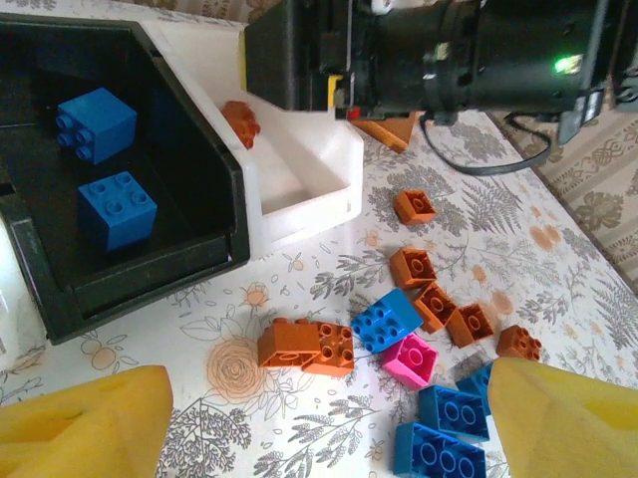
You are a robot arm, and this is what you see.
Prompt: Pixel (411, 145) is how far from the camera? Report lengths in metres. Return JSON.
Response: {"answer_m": 0.510}

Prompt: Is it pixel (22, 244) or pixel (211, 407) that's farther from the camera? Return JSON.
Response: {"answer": "pixel (211, 407)"}

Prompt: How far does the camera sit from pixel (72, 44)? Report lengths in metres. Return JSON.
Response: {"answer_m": 0.246}

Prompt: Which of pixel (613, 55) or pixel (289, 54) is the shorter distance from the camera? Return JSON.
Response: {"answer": "pixel (613, 55)"}

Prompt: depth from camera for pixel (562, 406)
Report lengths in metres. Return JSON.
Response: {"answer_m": 0.067}

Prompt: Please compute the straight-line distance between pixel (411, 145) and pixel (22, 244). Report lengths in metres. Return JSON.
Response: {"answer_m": 0.442}

